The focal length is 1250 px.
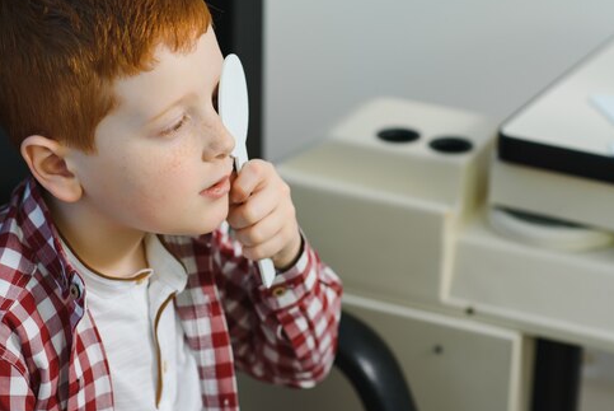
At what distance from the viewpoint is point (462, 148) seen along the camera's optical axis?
122cm

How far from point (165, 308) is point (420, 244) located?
1.05 ft

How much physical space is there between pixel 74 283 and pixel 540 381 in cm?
58

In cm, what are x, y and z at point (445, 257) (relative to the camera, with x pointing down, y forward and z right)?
(5, 118, 13)

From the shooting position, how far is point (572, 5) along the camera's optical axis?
155cm

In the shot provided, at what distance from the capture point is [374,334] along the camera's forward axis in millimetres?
1107

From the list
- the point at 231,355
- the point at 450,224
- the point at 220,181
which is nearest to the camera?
the point at 220,181

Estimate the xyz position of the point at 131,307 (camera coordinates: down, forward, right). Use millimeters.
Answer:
(73, 897, -126)

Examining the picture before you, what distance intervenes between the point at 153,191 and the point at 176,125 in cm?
5

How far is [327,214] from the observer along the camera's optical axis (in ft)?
3.96

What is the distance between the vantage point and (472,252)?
3.84 feet

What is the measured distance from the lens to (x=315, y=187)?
120 centimetres

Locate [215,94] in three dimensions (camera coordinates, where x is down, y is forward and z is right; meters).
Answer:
(-0.07, 0.80, -0.06)

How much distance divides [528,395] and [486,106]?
1.63 ft

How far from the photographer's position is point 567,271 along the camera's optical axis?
3.72ft

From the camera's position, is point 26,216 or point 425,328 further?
point 425,328

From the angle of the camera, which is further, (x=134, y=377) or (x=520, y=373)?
(x=520, y=373)

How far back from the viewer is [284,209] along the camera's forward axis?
2.97 feet

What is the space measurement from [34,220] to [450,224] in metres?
0.46

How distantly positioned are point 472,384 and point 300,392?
0.62 feet

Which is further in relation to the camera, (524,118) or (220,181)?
(524,118)

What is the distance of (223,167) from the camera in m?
0.80

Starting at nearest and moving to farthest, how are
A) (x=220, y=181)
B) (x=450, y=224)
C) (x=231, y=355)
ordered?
(x=220, y=181) < (x=231, y=355) < (x=450, y=224)
